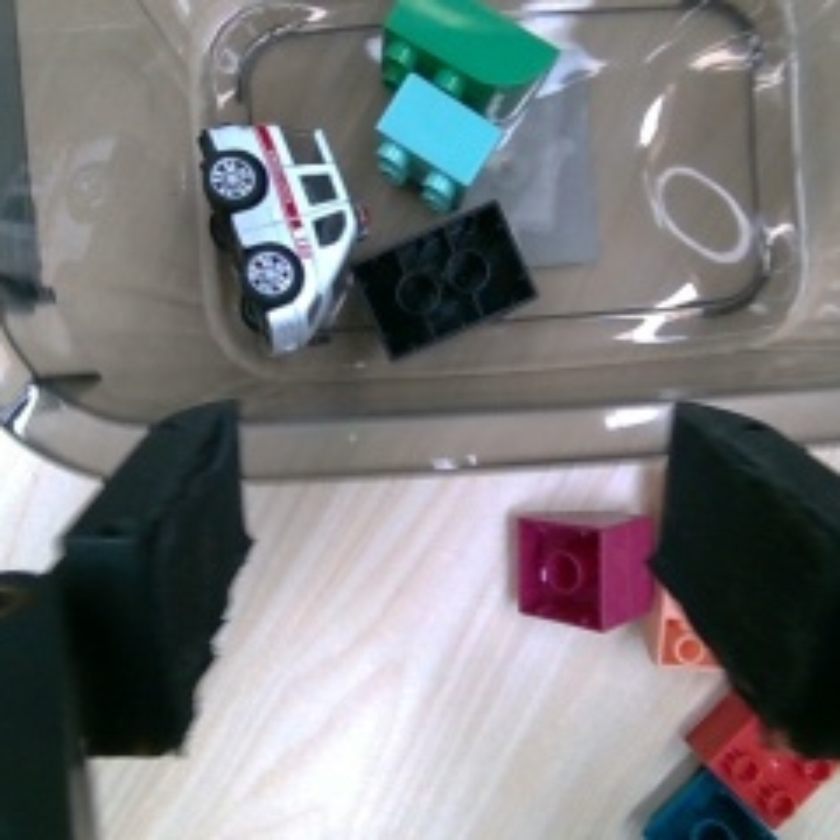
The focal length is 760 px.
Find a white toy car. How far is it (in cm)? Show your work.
Location: (281, 229)
Opposite edges: (253, 128), (320, 331)
Span in the image = sqrt((320 - 253)**2 + (331 - 128)**2) = 214 px
True span ~ 5.8 cm
Depth = focal length * true span / span in the image = 760 * 5.8 / 214 = 20.6 cm
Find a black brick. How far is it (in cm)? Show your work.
Location: (442, 285)
Opposite edges: (371, 313), (514, 249)
Span in the image = sqrt((514 - 371)**2 + (313 - 249)**2) = 157 px
True span ~ 4.7 cm
Depth = focal length * true span / span in the image = 760 * 4.7 / 157 = 22.8 cm
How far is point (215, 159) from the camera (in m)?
0.204
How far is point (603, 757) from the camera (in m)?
0.259
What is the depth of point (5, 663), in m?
0.061
